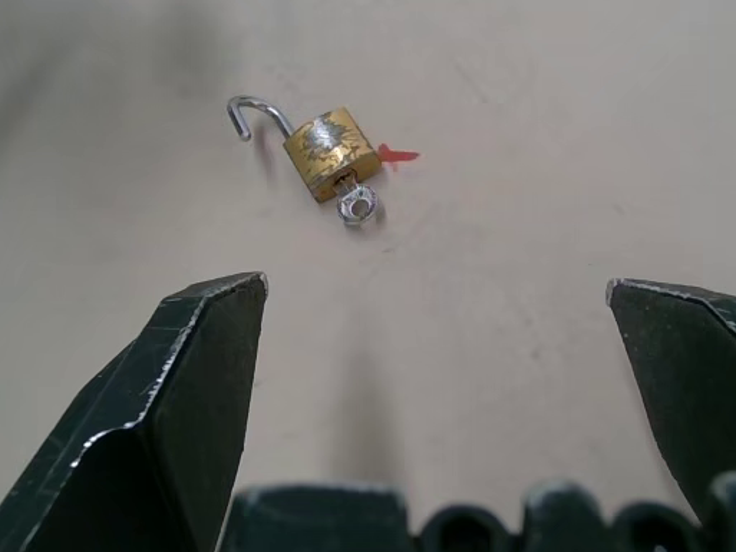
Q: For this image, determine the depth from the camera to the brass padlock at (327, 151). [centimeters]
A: Roughly 18.3 cm.
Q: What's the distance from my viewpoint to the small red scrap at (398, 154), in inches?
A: 7.5 in, roughly.
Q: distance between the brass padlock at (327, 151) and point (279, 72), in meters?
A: Looks like 0.058 m.
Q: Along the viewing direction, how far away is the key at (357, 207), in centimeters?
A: The depth is 18.2 cm.
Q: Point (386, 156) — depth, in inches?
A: Depth: 7.5 in.
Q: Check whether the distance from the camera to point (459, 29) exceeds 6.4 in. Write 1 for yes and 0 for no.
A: 1
